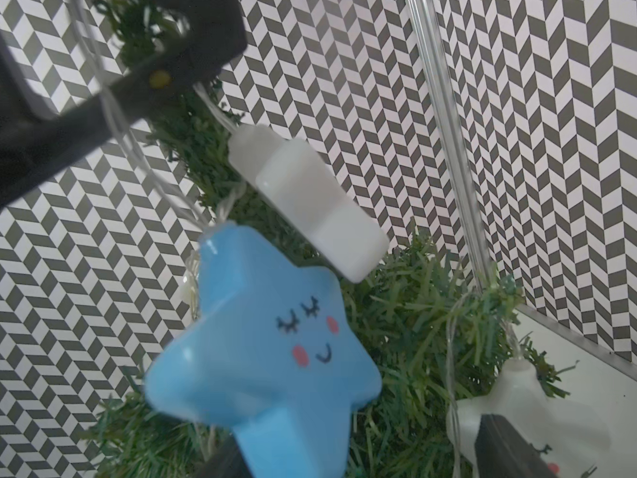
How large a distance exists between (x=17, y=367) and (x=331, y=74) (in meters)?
0.728

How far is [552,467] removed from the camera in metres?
0.108

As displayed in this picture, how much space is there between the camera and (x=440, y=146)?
0.649 meters

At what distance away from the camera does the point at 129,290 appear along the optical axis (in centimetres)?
60.0

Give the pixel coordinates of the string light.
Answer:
(266, 370)

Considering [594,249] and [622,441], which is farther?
[594,249]

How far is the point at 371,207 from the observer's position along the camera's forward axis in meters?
0.650

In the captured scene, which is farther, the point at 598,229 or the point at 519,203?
the point at 519,203

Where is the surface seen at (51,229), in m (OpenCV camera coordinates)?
(-0.432, -0.015, 0.552)

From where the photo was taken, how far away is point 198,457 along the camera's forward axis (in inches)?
4.00

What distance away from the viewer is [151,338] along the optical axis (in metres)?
0.628

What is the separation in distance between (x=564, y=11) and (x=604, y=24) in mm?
50

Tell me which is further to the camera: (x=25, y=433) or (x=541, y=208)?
(x=25, y=433)

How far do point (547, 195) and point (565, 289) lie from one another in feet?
0.529

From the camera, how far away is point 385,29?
0.574m

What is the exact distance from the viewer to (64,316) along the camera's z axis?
0.588 metres

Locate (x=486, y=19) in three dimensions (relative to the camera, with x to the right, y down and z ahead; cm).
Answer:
(24.6, -29.9, 45.7)

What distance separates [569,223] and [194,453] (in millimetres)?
553
